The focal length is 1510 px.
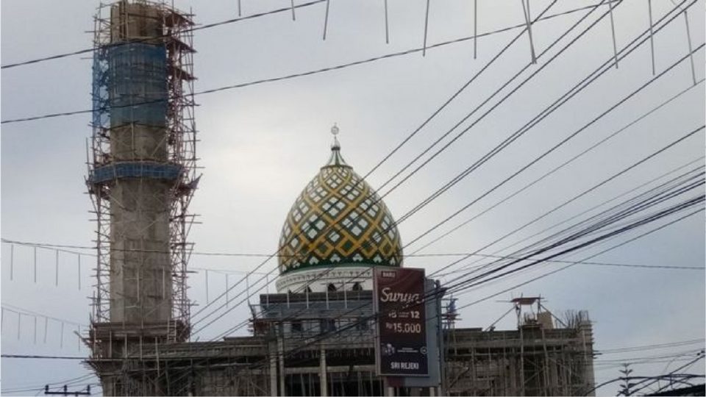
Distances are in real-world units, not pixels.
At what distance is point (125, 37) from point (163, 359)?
11.8 meters

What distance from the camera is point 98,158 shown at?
5062 centimetres

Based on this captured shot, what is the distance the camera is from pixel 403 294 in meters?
35.5

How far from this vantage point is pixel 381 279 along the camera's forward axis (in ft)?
116

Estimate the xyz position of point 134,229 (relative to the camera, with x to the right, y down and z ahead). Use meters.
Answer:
(-7.17, 1.03, 49.81)

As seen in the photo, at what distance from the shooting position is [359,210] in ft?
163

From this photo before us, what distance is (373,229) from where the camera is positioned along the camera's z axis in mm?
50062

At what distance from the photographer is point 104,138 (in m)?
50.9

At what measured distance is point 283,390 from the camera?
43781mm

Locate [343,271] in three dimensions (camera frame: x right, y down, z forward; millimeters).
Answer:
(-300, 2391, 49500)

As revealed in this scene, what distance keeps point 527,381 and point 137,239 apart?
45.0 ft

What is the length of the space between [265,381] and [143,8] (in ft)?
46.8

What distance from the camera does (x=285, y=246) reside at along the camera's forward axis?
50.8m

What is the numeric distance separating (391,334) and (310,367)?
10.2m

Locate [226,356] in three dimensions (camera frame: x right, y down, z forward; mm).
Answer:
(-3750, 4663, 44781)

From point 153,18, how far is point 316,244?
970cm

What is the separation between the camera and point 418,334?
3522 centimetres

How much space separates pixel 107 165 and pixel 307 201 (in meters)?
6.78
